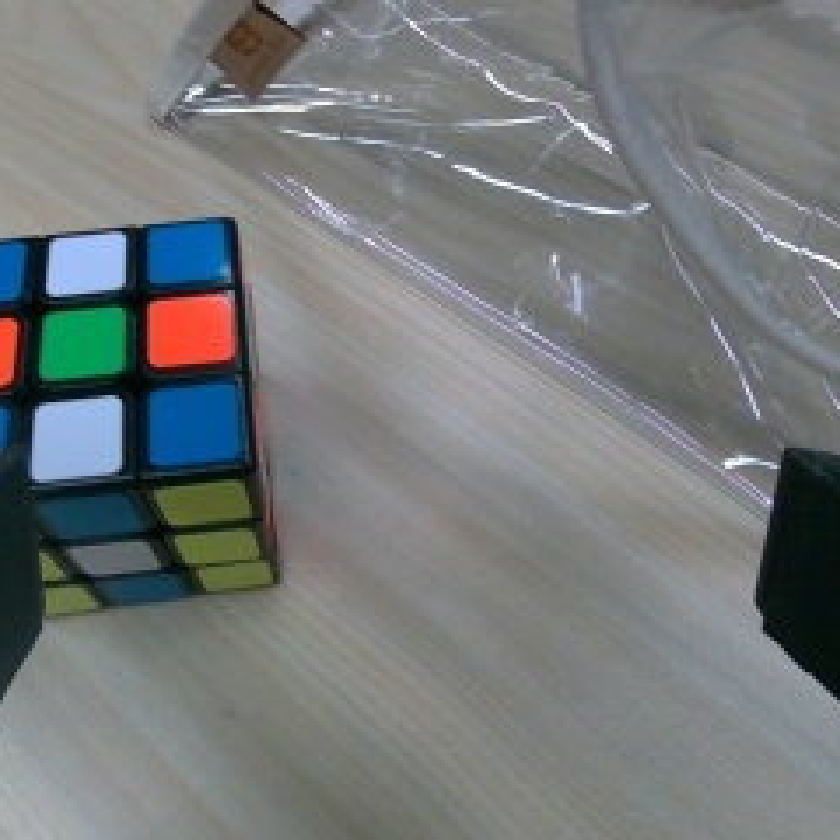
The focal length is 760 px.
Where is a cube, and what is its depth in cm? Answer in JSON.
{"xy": [89, 411], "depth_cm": 12.4}
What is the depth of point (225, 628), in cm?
16.2
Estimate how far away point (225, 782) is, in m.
0.146
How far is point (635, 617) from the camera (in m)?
0.162
